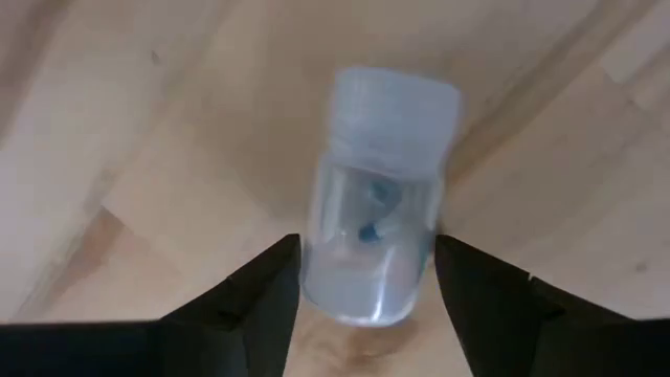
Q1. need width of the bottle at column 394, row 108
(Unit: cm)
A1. It's about 3.9 centimeters across.

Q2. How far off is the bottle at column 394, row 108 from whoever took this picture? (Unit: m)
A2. It's about 0.098 meters away.

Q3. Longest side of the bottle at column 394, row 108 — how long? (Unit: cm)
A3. Probably 7.8 centimeters.

